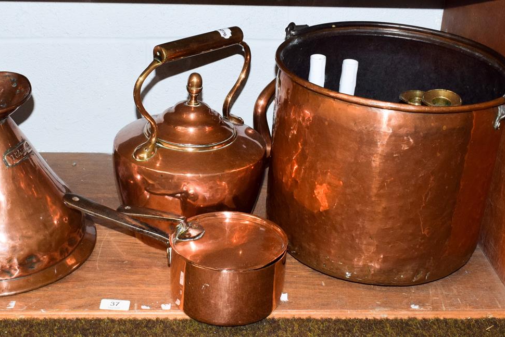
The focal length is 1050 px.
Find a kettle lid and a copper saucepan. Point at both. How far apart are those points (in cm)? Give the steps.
Kettle lid: pixel (192, 124), depth ≈ 136.4 cm
Copper saucepan: pixel (212, 260), depth ≈ 129.7 cm
Offset in the image plane ≈ 17.2 cm
Depth offset = 136.4 - 129.7 = 6.7 cm
Straight-line distance = √(offset in the image plane² + depth offset²) = √(17.2² + 6.7²) = 18.5 cm
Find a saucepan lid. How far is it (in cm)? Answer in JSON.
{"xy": [232, 241], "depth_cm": 132.5}
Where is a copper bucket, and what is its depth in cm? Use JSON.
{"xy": [384, 150], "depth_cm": 124.7}
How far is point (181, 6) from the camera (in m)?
1.574
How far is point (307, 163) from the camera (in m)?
1.315
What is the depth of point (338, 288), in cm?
135.5
